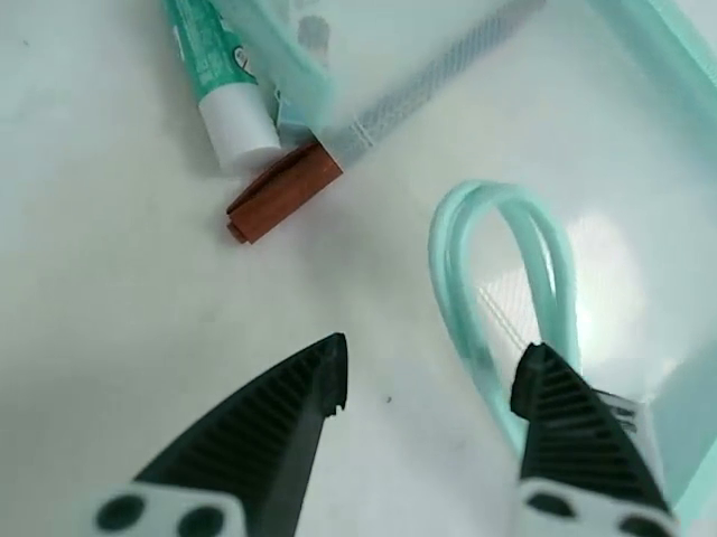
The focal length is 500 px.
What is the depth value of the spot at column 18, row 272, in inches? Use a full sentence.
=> Along the camera's viewing axis, the spot at column 18, row 272 is 6.2 in out.
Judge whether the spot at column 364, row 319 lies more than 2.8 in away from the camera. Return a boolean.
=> True
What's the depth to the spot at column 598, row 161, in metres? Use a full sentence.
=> In camera coordinates, the spot at column 598, row 161 has a depth of 0.197 m.
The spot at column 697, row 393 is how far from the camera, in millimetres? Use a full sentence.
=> The camera sees the spot at column 697, row 393 at a depth of 193 mm.
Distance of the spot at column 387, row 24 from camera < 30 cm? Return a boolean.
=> True
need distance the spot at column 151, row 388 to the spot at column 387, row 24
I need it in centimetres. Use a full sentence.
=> Between the spot at column 151, row 388 and the spot at column 387, row 24, the distance is 15.3 cm.
